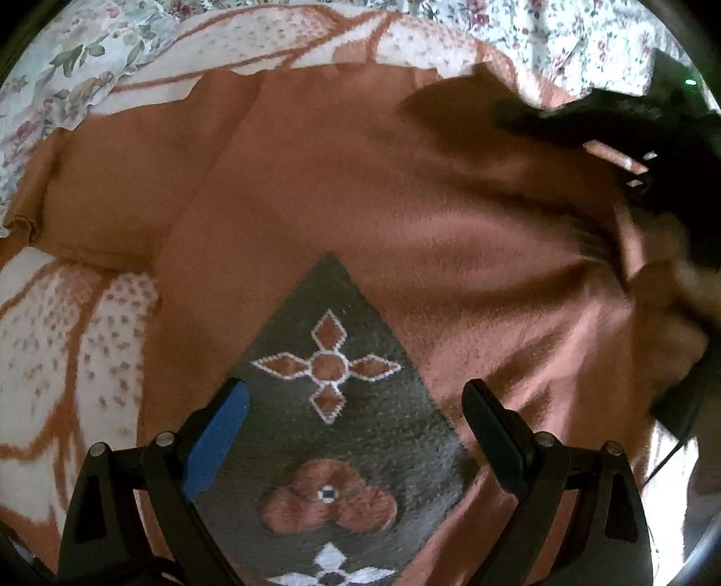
Q1. How much farther off is pixel <456, 441> than pixel <167, 408>? Reply in plain English.
A1. Around 3.1 centimetres, I think.

Q2. How much farther off is pixel <490, 200> than pixel <422, 498>? Reply in plain English.
A2. Around 4.6 centimetres, I think.

Q3. how far apart pixel <456, 441> and pixel <167, 408>
Reply in plain English.
A3. Close to 18.1 centimetres.

Q4. What distance is pixel <423, 371> from the camera at? Reply in plain English.
A4. 16.3 centimetres or so.

Q5. Quick one: depth of pixel <393, 310>? Reply in plain English.
A5. The depth is 17.0 centimetres.

Q6. i need the depth for pixel <368, 233>
Reply in plain English.
A6. Depth: 18.0 centimetres.

